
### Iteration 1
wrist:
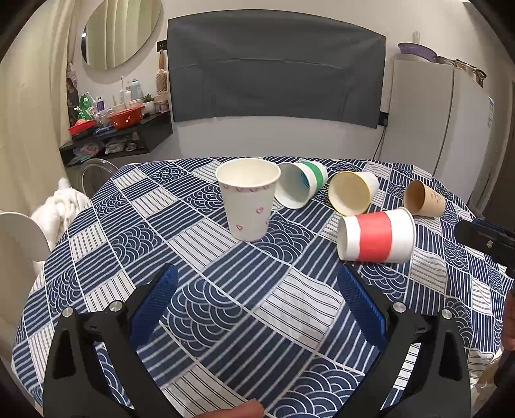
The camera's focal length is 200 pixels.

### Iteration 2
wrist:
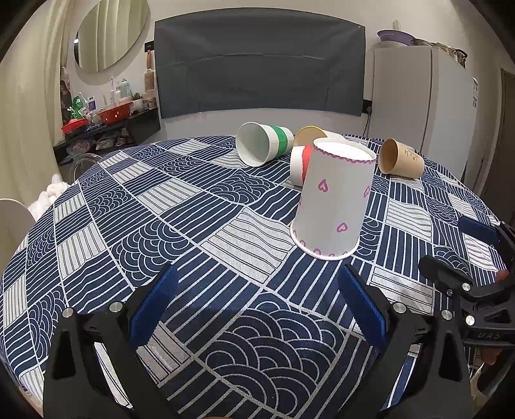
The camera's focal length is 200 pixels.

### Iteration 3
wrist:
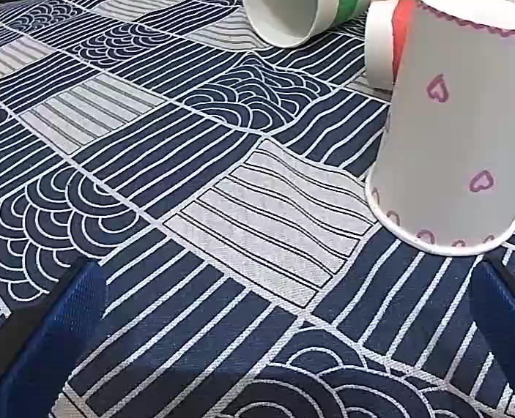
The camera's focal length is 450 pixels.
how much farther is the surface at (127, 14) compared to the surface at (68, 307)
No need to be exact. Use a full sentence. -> Along the optical axis, the surface at (127, 14) is offset behind the surface at (68, 307) by 0.29 metres.
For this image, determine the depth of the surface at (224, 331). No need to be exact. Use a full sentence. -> The estimated depth of the surface at (224, 331) from the camera is 0.15 metres.
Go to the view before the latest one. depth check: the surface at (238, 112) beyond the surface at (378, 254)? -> Yes.
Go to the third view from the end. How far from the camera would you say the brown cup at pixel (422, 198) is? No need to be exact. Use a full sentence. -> The distance between the camera and the brown cup at pixel (422, 198) comes out to 0.28 metres.
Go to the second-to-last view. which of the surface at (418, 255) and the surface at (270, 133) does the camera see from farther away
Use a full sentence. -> For the surface at (418, 255) versus the surface at (270, 133), the deeper object is the surface at (270, 133).
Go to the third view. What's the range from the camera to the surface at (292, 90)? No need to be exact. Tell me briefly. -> The depth of the surface at (292, 90) is 0.26 metres.
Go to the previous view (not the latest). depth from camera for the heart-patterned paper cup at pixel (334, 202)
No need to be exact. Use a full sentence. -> The heart-patterned paper cup at pixel (334, 202) has a depth from the camera of 0.14 metres.
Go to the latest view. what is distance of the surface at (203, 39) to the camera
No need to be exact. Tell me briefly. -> The depth at the surface at (203, 39) is 0.33 metres.
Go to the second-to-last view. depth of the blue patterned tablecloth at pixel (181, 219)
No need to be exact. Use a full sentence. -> Looking through the camera, the blue patterned tablecloth at pixel (181, 219) is about 0.21 metres away.
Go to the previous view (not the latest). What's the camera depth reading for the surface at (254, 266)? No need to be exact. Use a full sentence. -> The distance between the lens and the surface at (254, 266) is 0.16 metres.
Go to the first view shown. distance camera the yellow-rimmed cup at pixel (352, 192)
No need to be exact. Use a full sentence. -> The distance between the lens and the yellow-rimmed cup at pixel (352, 192) is 0.29 metres.
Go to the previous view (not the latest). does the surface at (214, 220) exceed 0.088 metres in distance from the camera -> Yes.
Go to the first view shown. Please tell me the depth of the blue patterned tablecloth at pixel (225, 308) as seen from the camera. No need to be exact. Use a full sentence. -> Relative to the camera, the blue patterned tablecloth at pixel (225, 308) sits at a depth of 0.18 metres.
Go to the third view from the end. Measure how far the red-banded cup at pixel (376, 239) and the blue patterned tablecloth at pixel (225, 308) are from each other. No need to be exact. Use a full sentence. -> The vector from the red-banded cup at pixel (376, 239) to the blue patterned tablecloth at pixel (225, 308) has a length of 0.18 metres.
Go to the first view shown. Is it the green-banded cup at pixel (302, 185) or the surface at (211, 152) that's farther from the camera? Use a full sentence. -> Comparing the surface at (211, 152) and the green-banded cup at pixel (302, 185), the more distant object is the surface at (211, 152).
